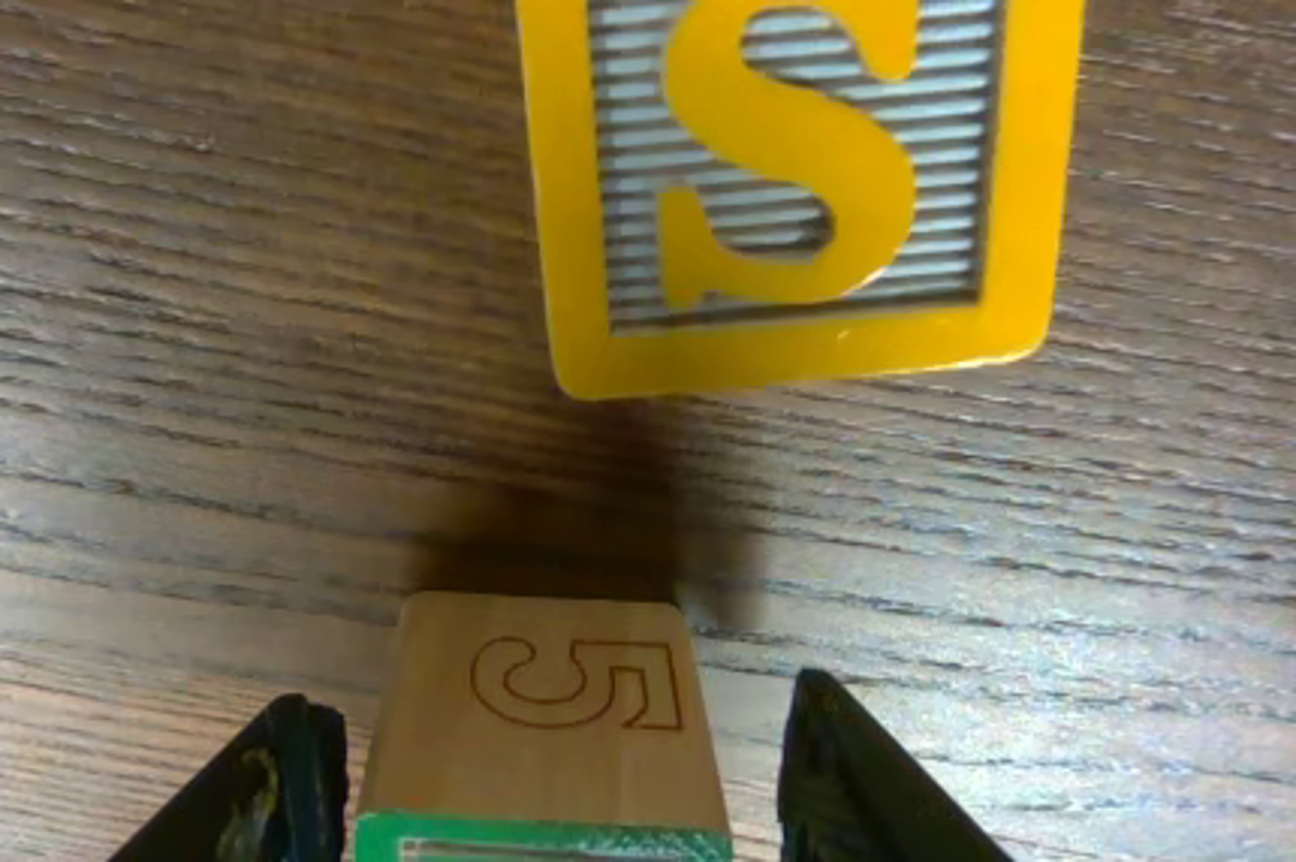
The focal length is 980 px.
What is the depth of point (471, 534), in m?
0.102
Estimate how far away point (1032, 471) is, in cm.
9.6
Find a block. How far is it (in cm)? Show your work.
Pixel: (541, 809)
Opposite edges: (369, 767), (715, 767)
Apparent size = 715 − 369 = 346 px
True size ≈ 2.9 cm
Depth = focal length × true size ÷ apparent size = 980 × 2.9 ÷ 346 = 8.2 cm
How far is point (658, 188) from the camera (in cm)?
5.7
